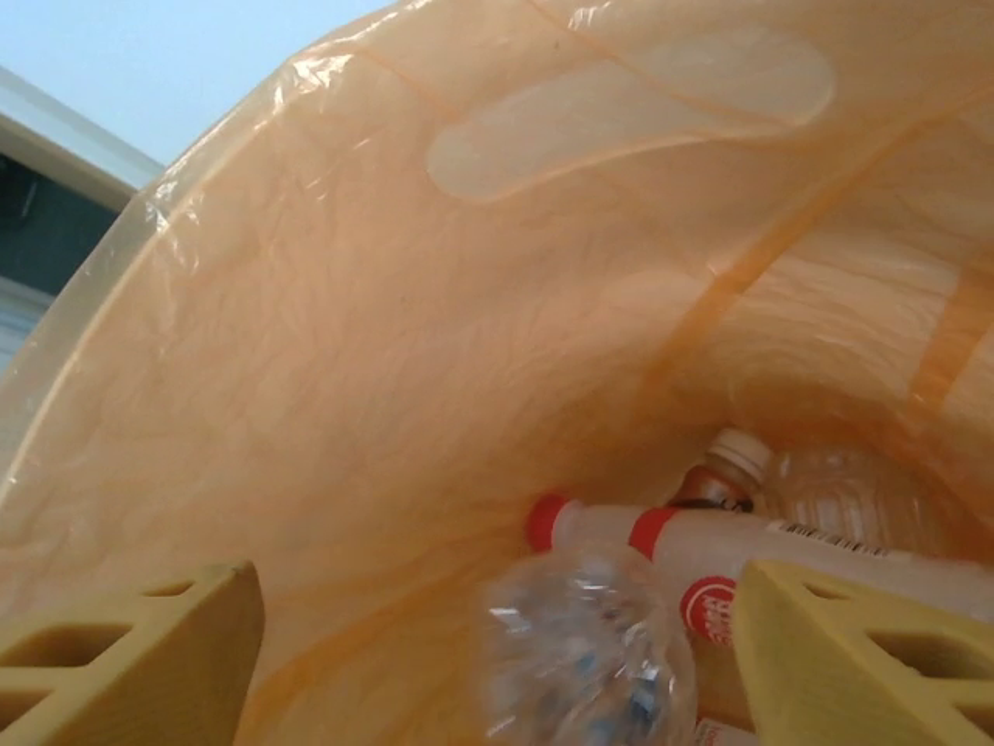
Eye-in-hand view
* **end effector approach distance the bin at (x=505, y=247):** 105mm
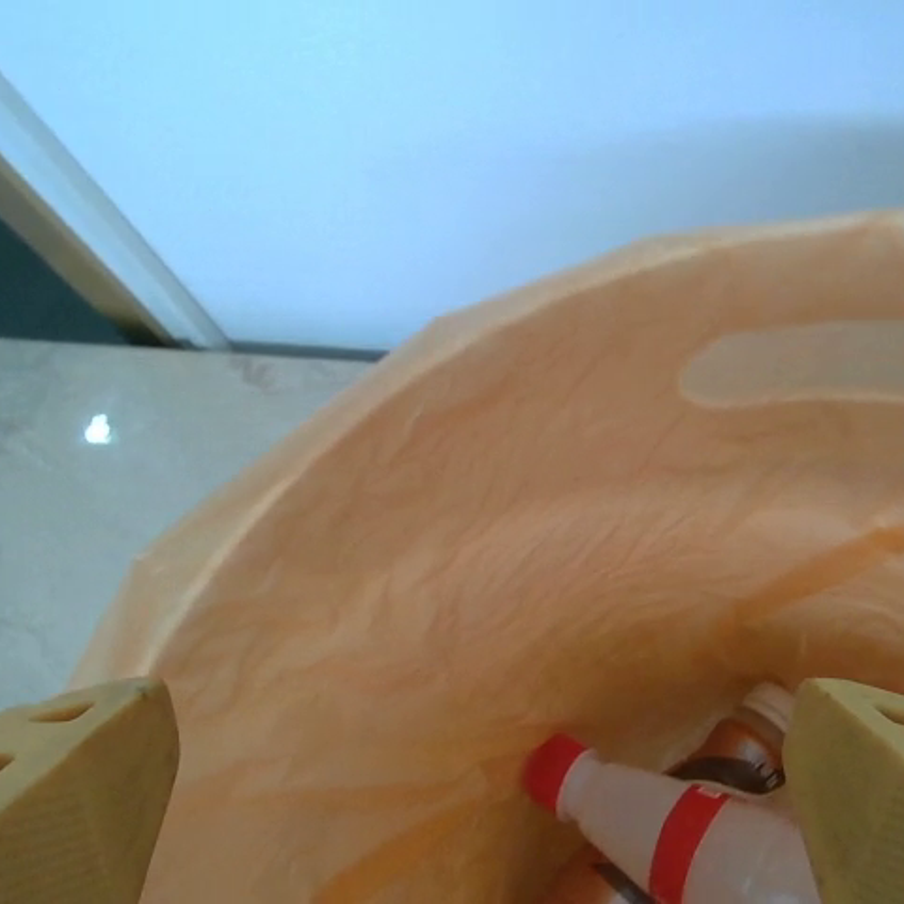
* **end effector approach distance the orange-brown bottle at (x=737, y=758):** 163mm
